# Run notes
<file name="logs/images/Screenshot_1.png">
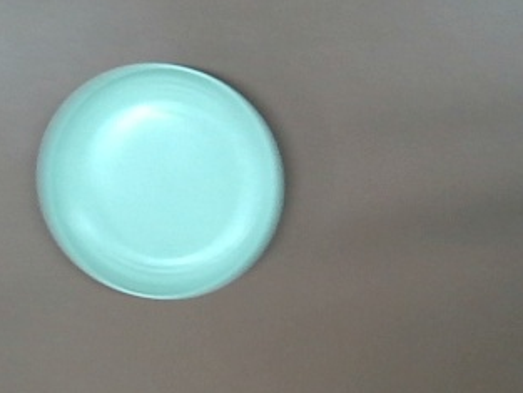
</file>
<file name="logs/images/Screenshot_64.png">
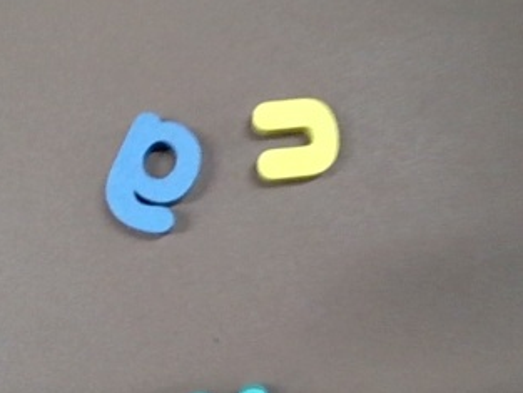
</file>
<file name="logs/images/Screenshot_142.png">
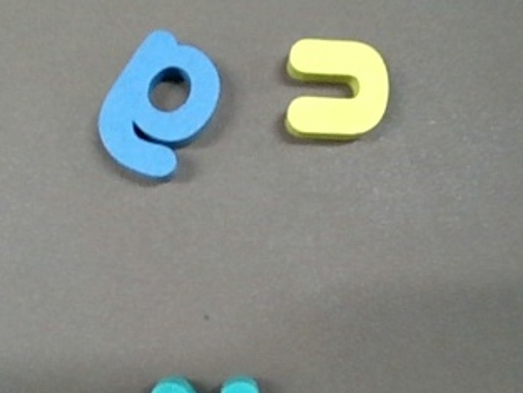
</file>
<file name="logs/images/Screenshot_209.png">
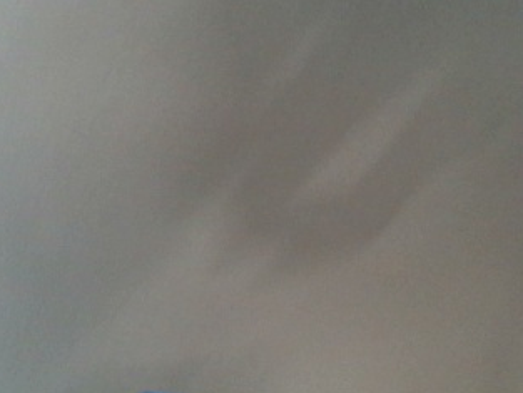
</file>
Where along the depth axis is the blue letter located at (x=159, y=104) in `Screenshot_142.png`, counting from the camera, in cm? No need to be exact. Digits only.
16
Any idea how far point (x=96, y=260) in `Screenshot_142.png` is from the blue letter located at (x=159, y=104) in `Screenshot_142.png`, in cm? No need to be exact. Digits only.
4
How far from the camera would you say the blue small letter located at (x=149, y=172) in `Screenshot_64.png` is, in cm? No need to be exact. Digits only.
19
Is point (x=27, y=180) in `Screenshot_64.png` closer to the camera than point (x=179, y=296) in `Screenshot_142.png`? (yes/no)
no
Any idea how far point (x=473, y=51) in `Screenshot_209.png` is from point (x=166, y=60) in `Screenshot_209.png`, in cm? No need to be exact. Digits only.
9
